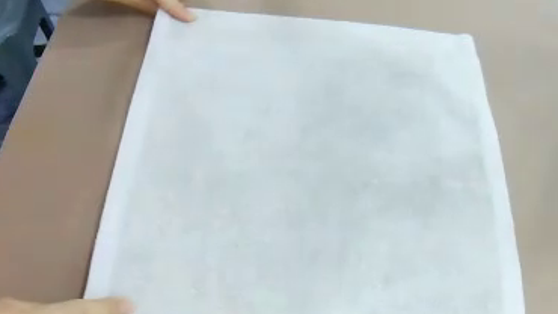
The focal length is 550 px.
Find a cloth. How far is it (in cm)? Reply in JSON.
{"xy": [306, 203], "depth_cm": 44.0}
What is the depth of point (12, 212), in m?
0.424
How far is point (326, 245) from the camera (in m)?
0.423
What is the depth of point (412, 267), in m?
0.418
